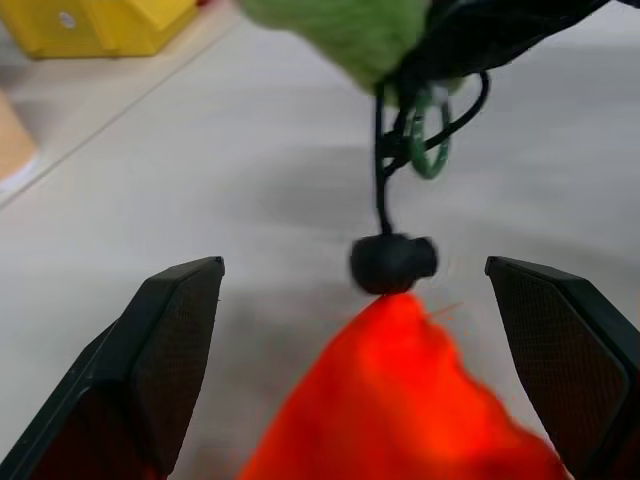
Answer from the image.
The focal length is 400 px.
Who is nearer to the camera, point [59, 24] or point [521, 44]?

Point [521, 44].

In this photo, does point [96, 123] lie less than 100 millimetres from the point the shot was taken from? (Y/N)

N.

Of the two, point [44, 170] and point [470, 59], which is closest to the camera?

Point [470, 59].

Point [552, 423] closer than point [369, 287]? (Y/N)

Y.

